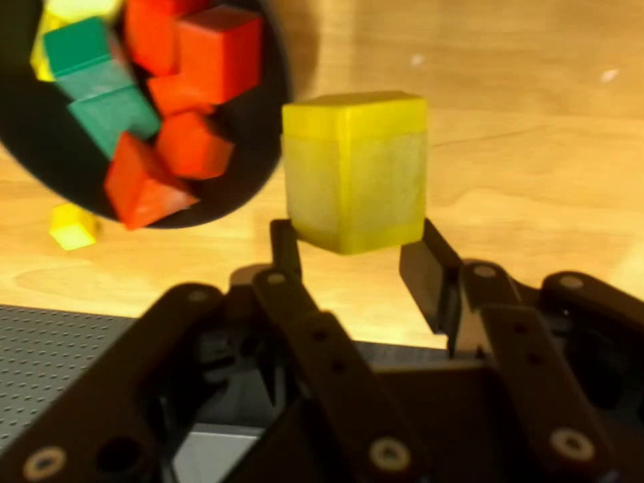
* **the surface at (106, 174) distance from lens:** 28.7 cm
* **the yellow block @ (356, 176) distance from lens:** 13.9 cm
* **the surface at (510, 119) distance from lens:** 29.1 cm
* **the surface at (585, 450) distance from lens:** 6.9 cm
